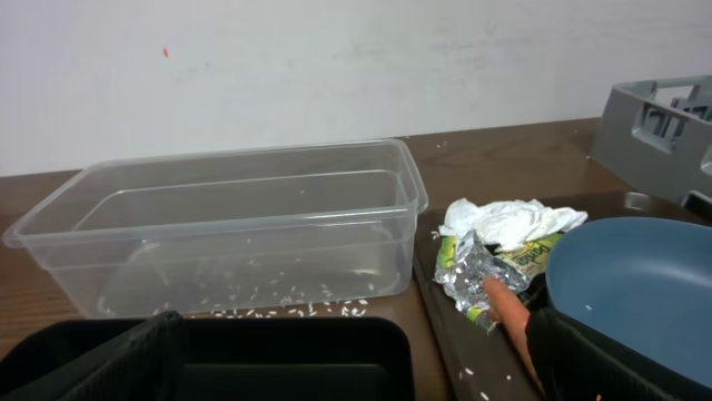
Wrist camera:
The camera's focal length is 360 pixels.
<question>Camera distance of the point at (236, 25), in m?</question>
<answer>0.509 m</answer>
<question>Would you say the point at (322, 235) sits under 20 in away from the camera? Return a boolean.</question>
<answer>true</answer>
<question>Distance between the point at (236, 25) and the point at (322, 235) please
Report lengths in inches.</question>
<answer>15.4 in</answer>
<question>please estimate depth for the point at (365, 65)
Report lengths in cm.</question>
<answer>55.7 cm</answer>
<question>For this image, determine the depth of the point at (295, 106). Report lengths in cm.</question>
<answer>57.7 cm</answer>
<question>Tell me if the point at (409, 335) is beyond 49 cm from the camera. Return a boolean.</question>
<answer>false</answer>
